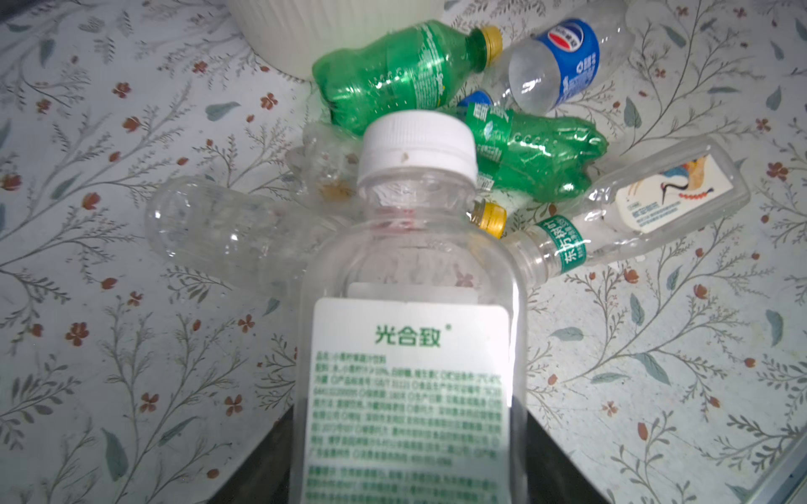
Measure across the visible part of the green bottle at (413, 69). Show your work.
Actual size ~ 15.7 cm
Edge pixels: (324, 101), (501, 39)
Size in pixels = sqrt((501 - 324)**2 + (101 - 39)**2) = 188 px
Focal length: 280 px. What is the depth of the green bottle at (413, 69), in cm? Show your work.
Distance from the camera = focal length * actual size / size in pixels = 280 * 15.7 / 188 = 23.4 cm
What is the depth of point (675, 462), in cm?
20.4
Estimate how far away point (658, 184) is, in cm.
18.9
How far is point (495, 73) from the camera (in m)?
0.23
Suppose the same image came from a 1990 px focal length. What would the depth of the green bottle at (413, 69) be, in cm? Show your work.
Distance from the camera = focal length * actual size / size in pixels = 1990 * 15.7 / 188 = 166.2 cm
